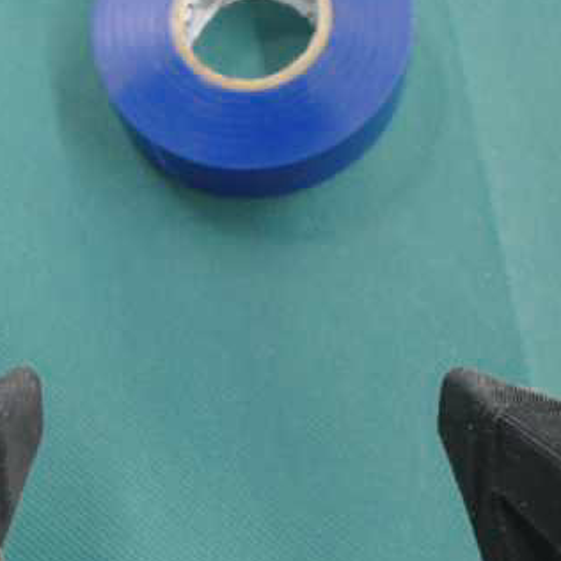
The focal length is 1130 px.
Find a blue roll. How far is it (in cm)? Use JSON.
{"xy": [276, 135], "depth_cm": 24.7}
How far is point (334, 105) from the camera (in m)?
0.248
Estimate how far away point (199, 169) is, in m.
0.250
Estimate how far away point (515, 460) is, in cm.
12.8
